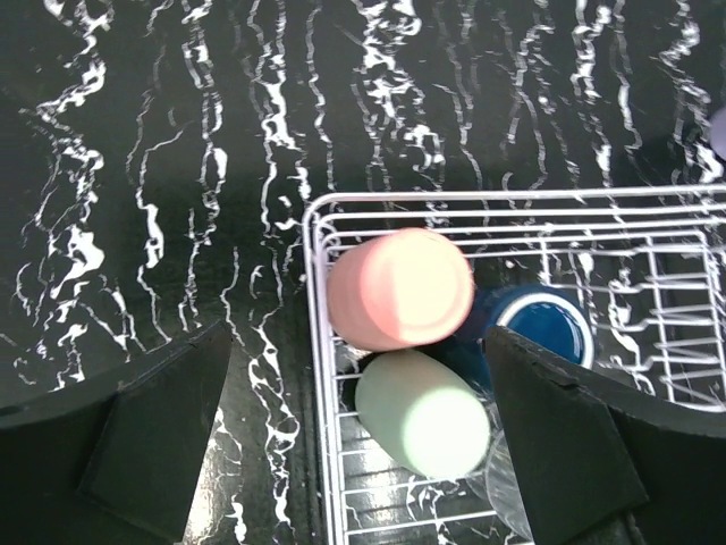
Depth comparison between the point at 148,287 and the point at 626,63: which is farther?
point at 626,63

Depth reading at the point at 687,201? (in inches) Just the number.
17.7

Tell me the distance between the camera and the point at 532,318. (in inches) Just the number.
11.2

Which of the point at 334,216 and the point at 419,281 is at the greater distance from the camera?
point at 334,216

